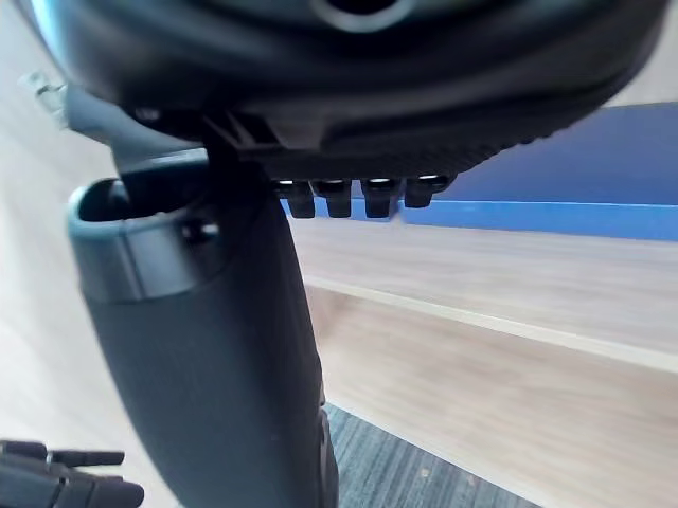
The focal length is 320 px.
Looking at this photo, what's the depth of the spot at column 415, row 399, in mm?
655mm
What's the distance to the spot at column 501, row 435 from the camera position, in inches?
22.2in
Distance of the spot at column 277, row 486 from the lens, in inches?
2.9in
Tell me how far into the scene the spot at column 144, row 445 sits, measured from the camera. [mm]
68mm
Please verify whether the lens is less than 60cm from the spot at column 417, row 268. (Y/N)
Y
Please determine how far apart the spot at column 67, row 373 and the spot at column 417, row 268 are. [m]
0.545m
